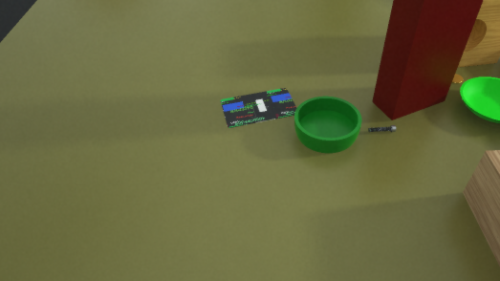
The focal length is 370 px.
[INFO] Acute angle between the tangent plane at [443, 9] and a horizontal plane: 90 deg
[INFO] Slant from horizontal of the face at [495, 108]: 0 deg
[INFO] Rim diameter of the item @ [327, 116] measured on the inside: 2.6 inches
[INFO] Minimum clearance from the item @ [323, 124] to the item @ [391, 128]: 0.5 inches
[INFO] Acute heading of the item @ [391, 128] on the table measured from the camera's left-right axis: 1 deg
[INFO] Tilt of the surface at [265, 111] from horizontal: 0 deg
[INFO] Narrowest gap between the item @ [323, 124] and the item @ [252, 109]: 0.4 inches
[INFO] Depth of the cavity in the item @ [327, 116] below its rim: 0.7 inches
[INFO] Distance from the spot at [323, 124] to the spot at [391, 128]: 3.0 inches
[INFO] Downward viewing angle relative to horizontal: 44 deg
